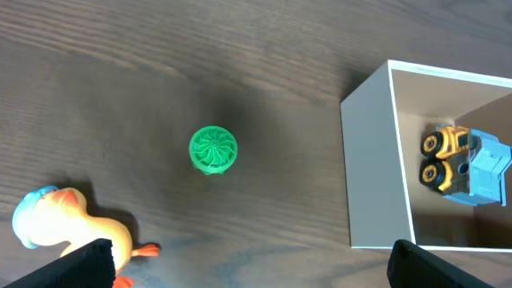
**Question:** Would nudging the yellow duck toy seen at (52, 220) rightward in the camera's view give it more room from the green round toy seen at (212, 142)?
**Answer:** no

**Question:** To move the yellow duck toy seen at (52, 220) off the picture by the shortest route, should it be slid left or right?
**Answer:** left

